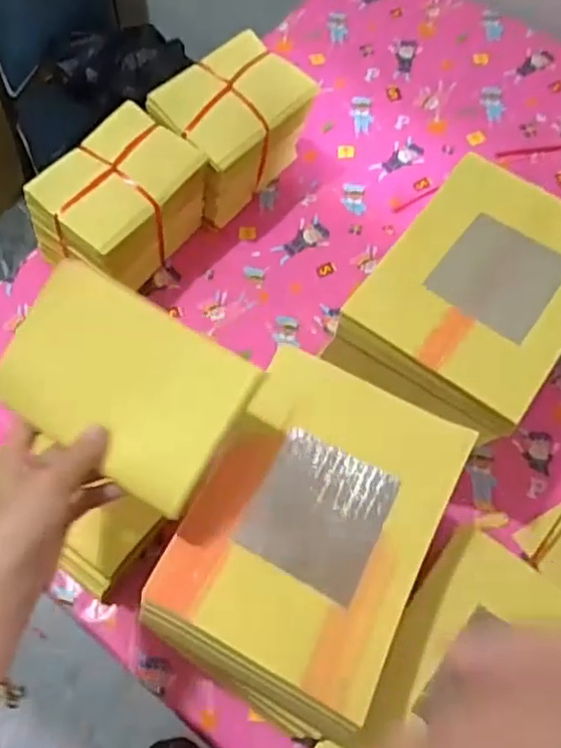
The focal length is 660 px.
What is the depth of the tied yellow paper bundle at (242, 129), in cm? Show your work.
Endpoints: (249, 30), (215, 227)
Actual size ≈ 24.0 cm
Size in the image = √((249 - 215)² + (227 - 30)²) = 200 px
Distance from the camera = focal length × actual size / size in the image = 660 × 24.0 / 200 = 79.2 cm
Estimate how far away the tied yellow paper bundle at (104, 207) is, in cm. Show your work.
Endpoints: (55, 263), (182, 137)
Actual size ≈ 20.4 cm
Size in the image = √((182 - 55)² + (263 - 137)²) = 179 px
Distance from the camera = focal length × actual size / size in the image = 660 × 20.4 / 179 = 75.2 cm
